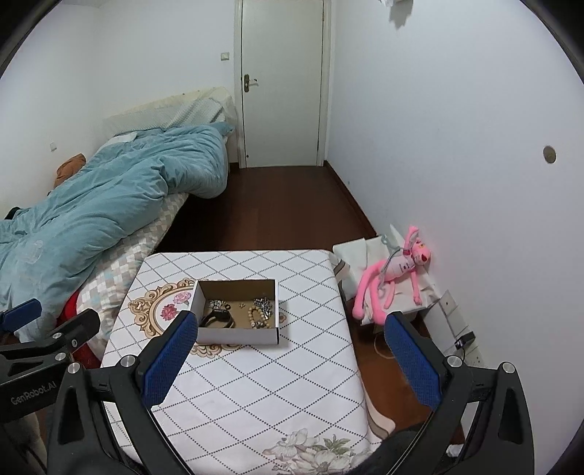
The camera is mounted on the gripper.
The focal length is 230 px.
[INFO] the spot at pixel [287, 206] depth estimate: 172.9 centimeters
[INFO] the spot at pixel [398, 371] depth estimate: 75.8 centimeters
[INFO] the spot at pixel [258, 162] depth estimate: 233.8 centimeters
